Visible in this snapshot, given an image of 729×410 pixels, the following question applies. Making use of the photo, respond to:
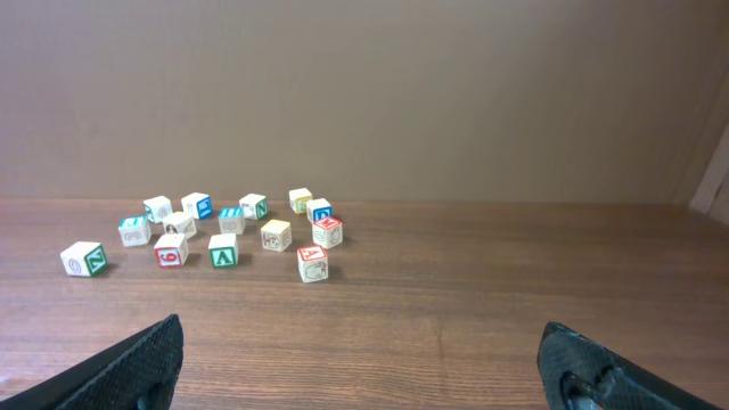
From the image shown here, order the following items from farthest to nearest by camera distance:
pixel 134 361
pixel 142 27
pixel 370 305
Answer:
pixel 142 27 → pixel 370 305 → pixel 134 361

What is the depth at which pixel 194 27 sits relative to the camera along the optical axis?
532 mm

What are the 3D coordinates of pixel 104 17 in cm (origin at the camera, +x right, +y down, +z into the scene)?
(-37.1, -26.9, 52.8)

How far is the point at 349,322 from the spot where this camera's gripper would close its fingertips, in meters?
0.290

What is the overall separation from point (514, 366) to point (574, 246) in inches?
10.13

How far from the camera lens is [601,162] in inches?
23.97

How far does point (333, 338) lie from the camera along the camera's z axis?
35.3 centimetres

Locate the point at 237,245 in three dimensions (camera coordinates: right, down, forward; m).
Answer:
(-0.158, 0.053, 0.473)

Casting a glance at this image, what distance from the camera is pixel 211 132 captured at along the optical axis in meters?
0.600

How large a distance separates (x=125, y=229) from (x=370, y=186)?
369 millimetres

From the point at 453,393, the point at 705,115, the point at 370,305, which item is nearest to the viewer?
the point at 453,393

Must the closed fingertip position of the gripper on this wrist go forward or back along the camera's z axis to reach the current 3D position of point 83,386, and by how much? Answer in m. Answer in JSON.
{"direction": "back", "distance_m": 0.032}

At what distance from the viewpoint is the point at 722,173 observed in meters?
0.589

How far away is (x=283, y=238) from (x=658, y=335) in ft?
1.392

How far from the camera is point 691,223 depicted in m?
0.567

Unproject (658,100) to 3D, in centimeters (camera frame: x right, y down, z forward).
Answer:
(46.0, -15.9, 56.4)

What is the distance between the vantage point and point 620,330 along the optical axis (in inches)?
14.19

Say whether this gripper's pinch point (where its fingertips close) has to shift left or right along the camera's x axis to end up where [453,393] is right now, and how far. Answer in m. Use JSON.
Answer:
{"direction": "right", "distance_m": 0.076}

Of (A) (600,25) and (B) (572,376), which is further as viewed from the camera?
(A) (600,25)

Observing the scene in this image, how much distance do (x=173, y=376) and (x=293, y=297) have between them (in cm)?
32.3

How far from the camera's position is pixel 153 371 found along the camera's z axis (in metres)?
0.082

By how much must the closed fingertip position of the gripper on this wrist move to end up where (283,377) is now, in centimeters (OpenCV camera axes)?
(-6.6, 11.3, 21.9)

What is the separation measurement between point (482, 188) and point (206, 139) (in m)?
0.470

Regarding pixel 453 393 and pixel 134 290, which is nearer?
pixel 453 393

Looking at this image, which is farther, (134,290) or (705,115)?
(705,115)

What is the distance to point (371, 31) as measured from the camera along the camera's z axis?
1.737 ft

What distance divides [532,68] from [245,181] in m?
0.492
